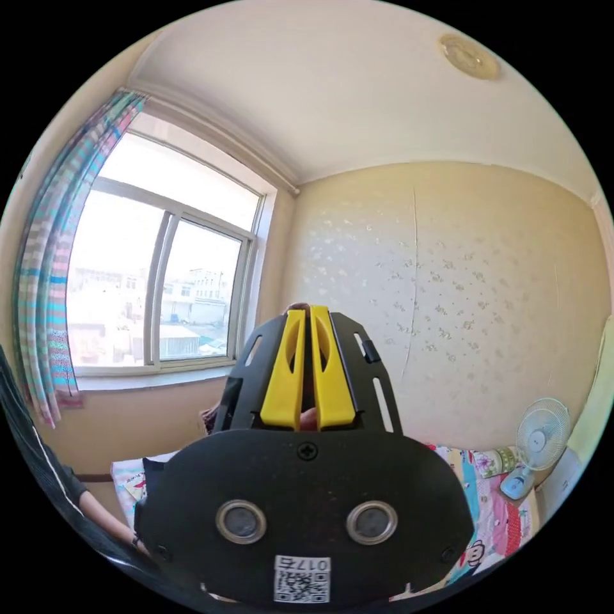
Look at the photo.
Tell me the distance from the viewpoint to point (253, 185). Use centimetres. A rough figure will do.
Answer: About 156 centimetres
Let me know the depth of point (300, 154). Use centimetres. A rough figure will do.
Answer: About 135 centimetres
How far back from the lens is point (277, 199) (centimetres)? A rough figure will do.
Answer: About 166 centimetres
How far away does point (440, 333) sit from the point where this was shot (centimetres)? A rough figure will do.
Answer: About 105 centimetres
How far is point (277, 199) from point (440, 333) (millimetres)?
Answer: About 1928 millimetres
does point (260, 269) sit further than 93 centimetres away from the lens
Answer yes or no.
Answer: Yes
